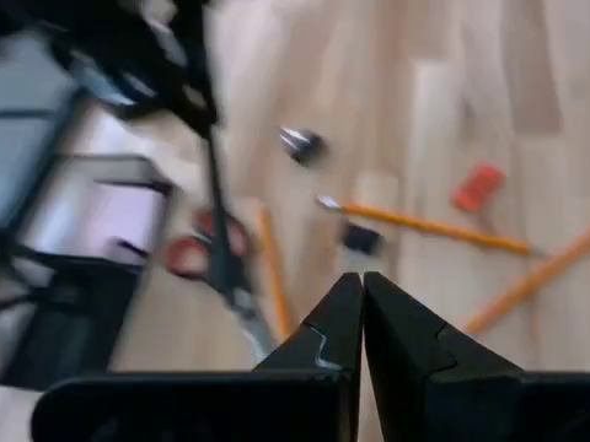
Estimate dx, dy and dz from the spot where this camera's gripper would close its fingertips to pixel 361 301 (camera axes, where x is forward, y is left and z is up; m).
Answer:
(-0.024, 0.006, 0.003)

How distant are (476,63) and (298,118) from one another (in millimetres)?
194

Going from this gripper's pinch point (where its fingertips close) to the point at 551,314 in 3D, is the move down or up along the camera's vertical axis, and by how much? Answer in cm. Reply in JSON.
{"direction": "down", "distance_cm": 4.8}

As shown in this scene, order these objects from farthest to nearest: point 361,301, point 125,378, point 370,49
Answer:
point 370,49 > point 361,301 > point 125,378

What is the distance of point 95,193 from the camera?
0.426m

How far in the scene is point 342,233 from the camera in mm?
344

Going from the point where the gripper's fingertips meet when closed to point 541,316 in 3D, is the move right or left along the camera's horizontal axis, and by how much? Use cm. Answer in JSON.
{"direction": "right", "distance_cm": 15.9}

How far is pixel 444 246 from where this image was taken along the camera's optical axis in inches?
12.43

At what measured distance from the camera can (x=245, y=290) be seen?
345mm

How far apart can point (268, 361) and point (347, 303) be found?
0.083ft

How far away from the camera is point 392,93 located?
0.405 metres

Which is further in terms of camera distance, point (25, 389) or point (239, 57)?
point (239, 57)

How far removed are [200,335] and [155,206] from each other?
0.438 ft

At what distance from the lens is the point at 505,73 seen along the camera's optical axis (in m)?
0.379

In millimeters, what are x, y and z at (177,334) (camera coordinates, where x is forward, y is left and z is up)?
(346, 98, -96)

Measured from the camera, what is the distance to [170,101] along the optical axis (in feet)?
0.722

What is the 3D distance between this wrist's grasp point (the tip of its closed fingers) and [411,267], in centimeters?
22.2

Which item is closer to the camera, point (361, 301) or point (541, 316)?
point (361, 301)

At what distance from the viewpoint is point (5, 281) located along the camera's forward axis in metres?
0.406

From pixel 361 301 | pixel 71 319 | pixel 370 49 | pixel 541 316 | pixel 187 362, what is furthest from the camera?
pixel 370 49

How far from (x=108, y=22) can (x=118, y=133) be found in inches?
13.02

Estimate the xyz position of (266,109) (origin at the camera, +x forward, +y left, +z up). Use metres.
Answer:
(0.443, 0.031, 0.122)

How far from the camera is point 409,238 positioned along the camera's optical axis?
0.327 meters

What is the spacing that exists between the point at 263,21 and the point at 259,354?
41.7 centimetres

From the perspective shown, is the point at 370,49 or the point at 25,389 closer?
the point at 25,389

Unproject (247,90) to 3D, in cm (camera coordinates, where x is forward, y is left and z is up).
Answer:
(46.6, 5.3, 15.1)

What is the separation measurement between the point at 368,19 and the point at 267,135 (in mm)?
197
